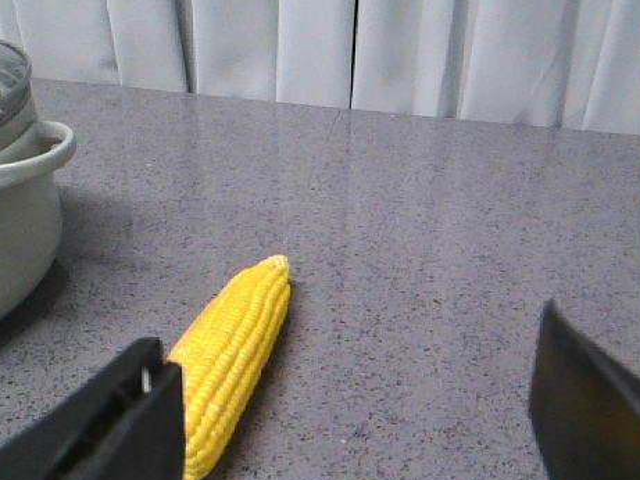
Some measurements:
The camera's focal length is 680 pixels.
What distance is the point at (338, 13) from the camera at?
approximately 74.1 cm
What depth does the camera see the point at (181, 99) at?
approximately 80.6 cm
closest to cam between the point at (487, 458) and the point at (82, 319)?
the point at (487, 458)
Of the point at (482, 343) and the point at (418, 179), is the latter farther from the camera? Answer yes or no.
yes
